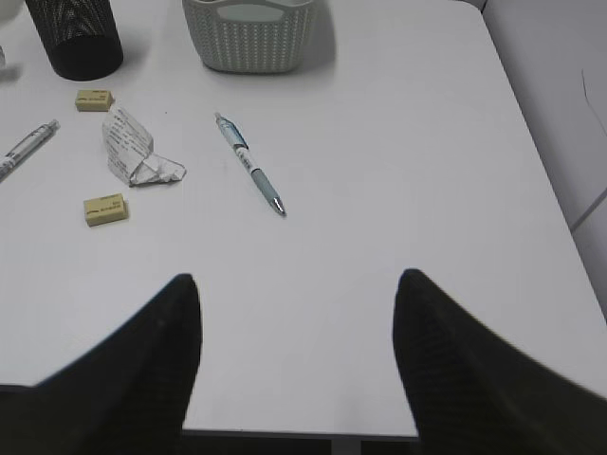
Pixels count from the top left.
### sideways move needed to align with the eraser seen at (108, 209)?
15.9 cm left.

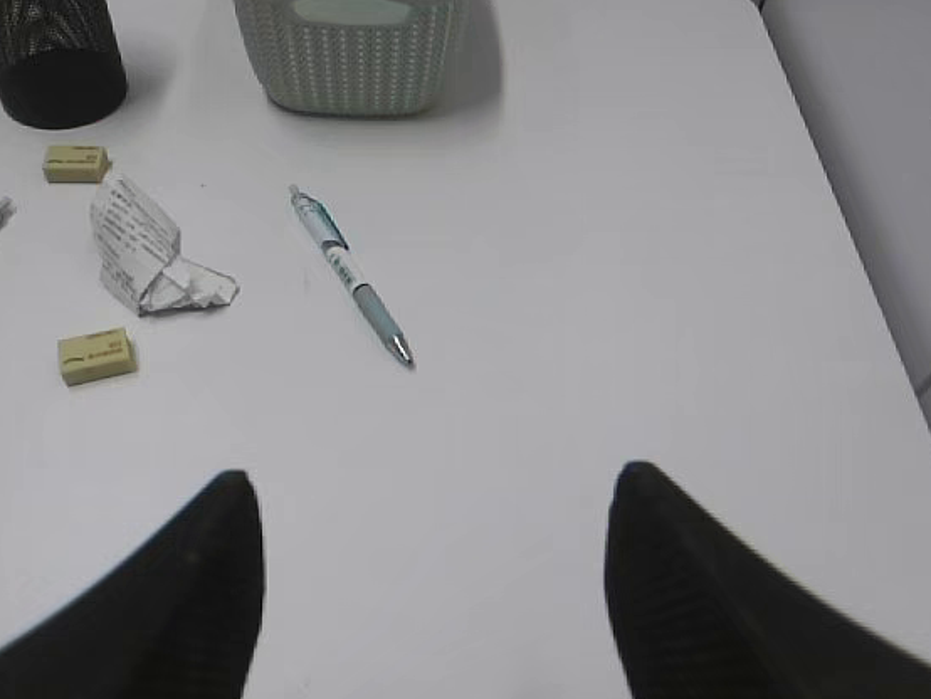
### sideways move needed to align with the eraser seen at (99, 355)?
16.0 cm left.

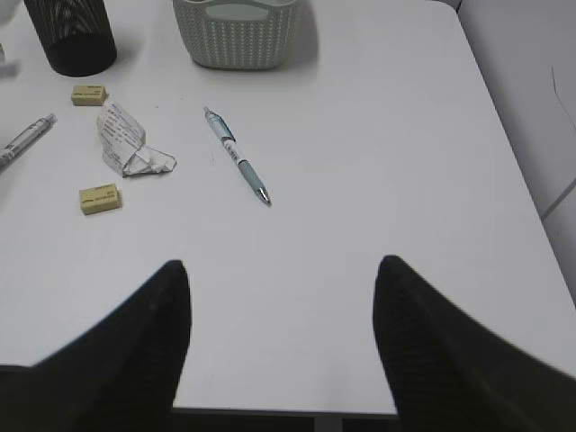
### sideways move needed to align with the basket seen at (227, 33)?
5.6 cm left.

